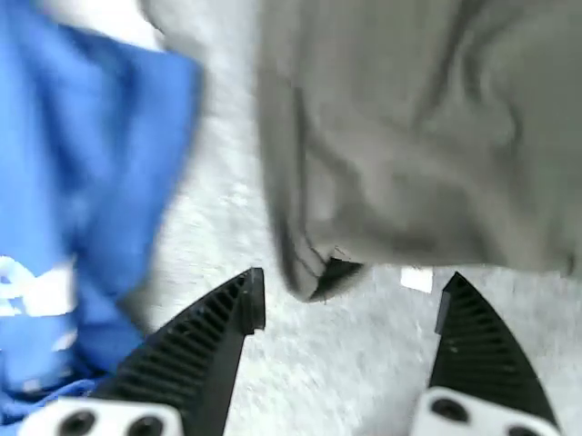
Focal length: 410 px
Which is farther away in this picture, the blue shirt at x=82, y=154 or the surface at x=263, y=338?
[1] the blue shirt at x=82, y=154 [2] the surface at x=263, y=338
[2]

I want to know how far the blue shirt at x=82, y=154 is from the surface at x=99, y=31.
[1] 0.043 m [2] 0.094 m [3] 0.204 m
[1]

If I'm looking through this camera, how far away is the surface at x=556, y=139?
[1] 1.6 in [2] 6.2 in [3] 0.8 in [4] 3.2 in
[2]

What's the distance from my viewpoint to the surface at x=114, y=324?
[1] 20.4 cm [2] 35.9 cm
[1]

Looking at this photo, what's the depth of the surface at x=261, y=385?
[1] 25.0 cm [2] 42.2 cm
[1]

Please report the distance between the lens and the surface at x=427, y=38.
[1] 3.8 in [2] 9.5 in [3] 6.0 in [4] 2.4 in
[3]

